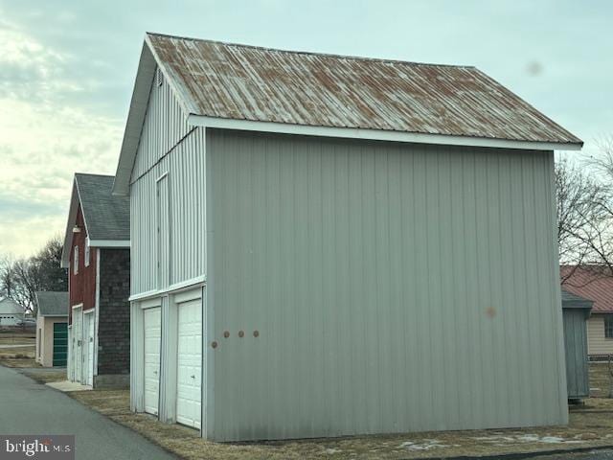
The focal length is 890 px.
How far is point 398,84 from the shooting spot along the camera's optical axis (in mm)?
18516

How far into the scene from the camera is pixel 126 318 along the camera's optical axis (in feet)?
94.3

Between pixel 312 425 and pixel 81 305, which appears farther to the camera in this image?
pixel 81 305

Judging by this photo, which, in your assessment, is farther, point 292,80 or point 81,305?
point 81,305

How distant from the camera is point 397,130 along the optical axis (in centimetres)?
1561

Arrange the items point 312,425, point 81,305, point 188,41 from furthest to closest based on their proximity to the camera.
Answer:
point 81,305 > point 188,41 > point 312,425

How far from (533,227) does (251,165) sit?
5623 millimetres

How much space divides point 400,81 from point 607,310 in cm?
3049

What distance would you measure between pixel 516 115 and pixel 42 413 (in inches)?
473

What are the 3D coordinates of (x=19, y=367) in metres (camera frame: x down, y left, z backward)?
(6.90, 14.40, -44.56)

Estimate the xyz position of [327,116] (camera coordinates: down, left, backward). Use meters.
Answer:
(-2.00, -0.36, -15.64)

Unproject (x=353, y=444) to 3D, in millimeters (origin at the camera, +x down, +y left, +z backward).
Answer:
(3375, -748, -13992)

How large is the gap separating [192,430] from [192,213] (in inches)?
151

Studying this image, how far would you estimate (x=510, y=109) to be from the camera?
59.4 ft

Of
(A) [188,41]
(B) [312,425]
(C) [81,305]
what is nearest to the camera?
(B) [312,425]

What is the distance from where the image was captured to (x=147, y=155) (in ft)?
64.2

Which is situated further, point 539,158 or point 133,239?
point 133,239

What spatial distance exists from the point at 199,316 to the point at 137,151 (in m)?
6.18

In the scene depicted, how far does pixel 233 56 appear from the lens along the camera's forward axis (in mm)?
18078

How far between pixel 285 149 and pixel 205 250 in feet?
7.50

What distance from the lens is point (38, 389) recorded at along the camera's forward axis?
28.2 m

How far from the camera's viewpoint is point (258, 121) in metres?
14.8

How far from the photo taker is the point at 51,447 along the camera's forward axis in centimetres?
1379
